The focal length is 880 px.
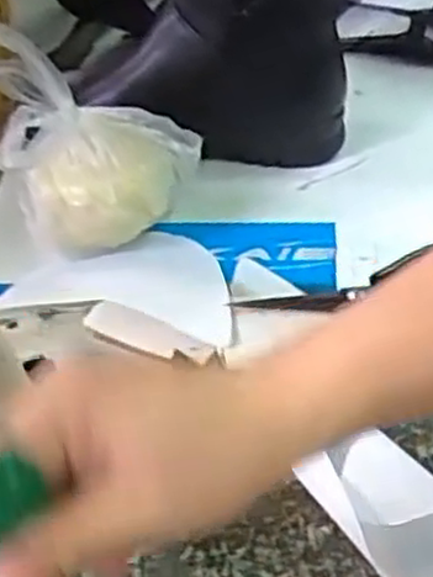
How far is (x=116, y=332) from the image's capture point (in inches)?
20.57

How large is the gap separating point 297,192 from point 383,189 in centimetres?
6.1

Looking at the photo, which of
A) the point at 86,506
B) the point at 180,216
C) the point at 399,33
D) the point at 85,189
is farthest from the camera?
the point at 399,33

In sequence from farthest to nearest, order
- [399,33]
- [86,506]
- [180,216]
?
[399,33]
[180,216]
[86,506]

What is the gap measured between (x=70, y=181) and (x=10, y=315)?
9.3 centimetres

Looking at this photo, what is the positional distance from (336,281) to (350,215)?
69 mm

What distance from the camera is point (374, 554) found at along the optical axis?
1.280 feet

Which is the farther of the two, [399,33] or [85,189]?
[399,33]

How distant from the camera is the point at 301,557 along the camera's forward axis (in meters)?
0.406

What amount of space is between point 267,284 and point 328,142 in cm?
15.0

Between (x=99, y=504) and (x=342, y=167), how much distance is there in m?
0.435

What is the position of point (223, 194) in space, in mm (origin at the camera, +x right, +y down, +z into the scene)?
(6, -68, 641)

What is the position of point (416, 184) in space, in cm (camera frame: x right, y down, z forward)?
(14.4, -7.5, 63.2)

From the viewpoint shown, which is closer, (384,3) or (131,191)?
(131,191)

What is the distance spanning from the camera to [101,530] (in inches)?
10.06

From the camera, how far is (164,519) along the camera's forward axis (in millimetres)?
260

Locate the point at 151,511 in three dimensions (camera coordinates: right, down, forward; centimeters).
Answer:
(-1.9, 6.6, 25.9)

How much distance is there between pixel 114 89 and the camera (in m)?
0.638

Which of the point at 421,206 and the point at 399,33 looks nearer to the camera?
the point at 421,206

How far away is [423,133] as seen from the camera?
666 mm

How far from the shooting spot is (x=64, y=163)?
567mm

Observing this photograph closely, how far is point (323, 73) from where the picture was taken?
0.610 meters

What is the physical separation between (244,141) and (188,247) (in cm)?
10.5
